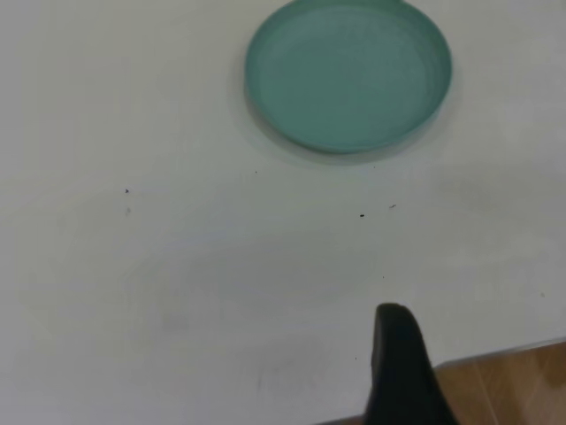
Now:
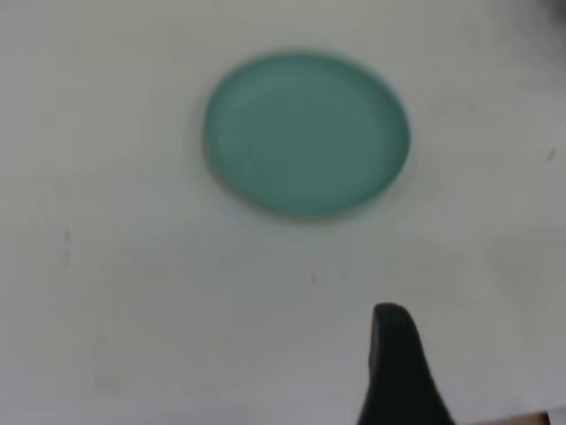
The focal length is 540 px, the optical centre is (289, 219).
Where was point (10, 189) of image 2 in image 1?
[74, 150]
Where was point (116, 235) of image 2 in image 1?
[174, 183]
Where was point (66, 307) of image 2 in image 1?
[135, 251]
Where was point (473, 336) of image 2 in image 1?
[535, 251]
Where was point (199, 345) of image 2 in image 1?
[260, 277]
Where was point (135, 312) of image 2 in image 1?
[198, 251]
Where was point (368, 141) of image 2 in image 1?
[411, 73]
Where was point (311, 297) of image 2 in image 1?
[365, 227]
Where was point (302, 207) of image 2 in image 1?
[350, 143]
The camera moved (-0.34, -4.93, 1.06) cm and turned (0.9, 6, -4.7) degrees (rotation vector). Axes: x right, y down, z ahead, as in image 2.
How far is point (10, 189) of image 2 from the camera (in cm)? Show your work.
In image 1: (74, 150)
Lens distortion: small
Without the rotation = (74, 150) rotated by (-0.9, -6, 4.7) degrees = (12, 135)
Parallax in y = 135 - 189 = -54 px
Pixels from centre = 135 - 219 = -84 px
Depth = (focal length · move down - pixels from centre · move ahead) / parallax = (540 · (-4.93) - (-84) · 1.06) / (-54) = (-2662.2 - (-89.04)) / (-54) = -2573.16 / (-54) = 47.7 cm
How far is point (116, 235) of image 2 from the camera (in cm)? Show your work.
In image 1: (174, 183)
Lens distortion: small
Without the rotation = (174, 183) rotated by (-0.9, -6, 4.7) degrees = (117, 179)
Parallax in y = 179 - 235 = -56 px
Pixels from centre = 179 - 219 = -40 px
Depth = (focal length · move down - pixels from centre · move ahead) / parallax = (540 · (-4.93) - (-40) · 1.06) / (-56) = (-2662.2 - (-42.4)) / (-56) = -2619.8 / (-56) = 46.8 cm
